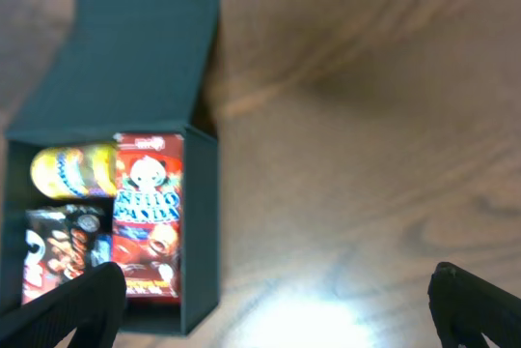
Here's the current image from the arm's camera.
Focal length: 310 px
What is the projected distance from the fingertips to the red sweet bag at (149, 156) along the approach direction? 18.8 centimetres
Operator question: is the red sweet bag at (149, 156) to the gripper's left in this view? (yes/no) yes
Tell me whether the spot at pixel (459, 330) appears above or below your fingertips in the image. below
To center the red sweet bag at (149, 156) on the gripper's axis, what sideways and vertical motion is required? left: 11.5 centimetres, down: 3.2 centimetres
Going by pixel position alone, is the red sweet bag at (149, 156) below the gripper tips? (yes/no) no
